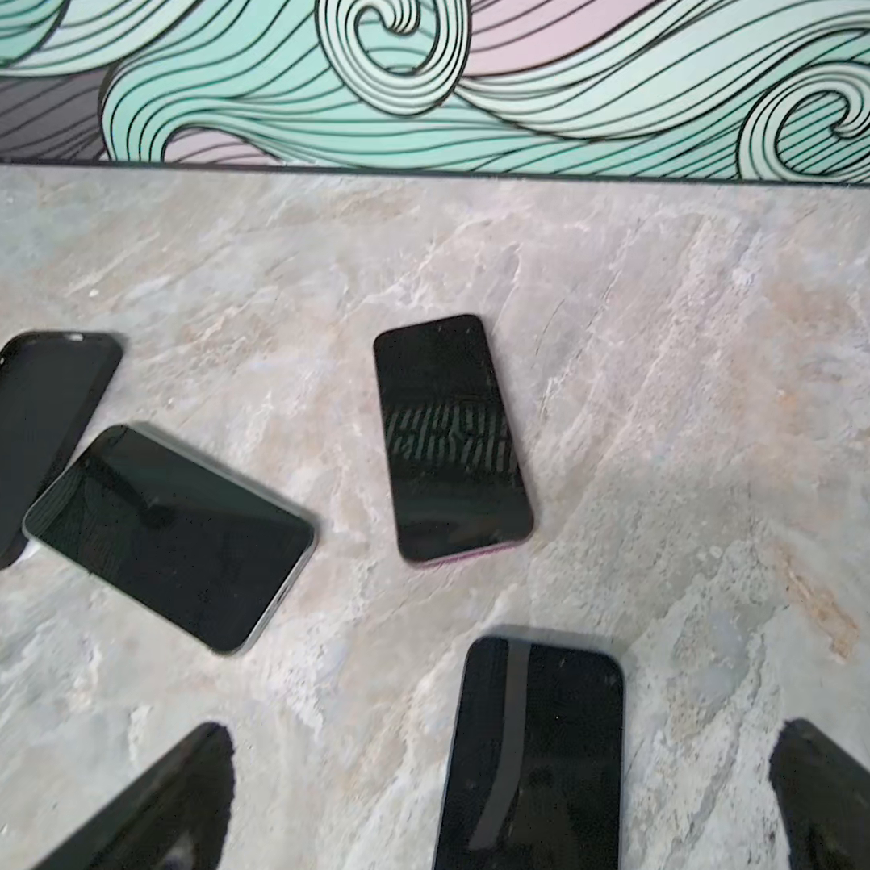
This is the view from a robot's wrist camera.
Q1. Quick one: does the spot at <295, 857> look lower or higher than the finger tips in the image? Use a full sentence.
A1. The spot at <295, 857> is lower in the image.

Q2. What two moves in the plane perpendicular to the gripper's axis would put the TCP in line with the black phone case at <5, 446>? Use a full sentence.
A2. The alignment correction needed for the black phone case at <5, 446> in gripper coordinates is 28.7 centimeters left and 5.9 centimeters down.

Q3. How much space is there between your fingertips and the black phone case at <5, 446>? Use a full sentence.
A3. From the end effector fingertips to the black phone case at <5, 446> it is 37.1 centimeters.

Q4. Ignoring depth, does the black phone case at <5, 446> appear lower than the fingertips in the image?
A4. No.

